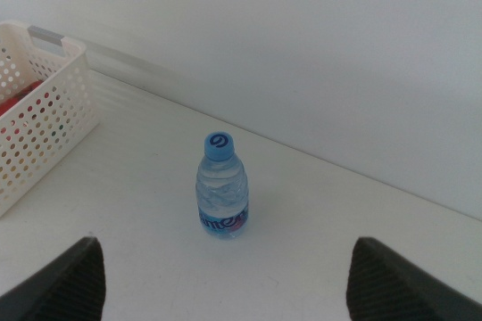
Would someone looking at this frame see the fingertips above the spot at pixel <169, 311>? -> yes
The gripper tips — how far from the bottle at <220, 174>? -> 33.4 centimetres
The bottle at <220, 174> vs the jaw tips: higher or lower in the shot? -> higher
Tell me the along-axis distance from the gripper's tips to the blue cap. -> 31.1 centimetres
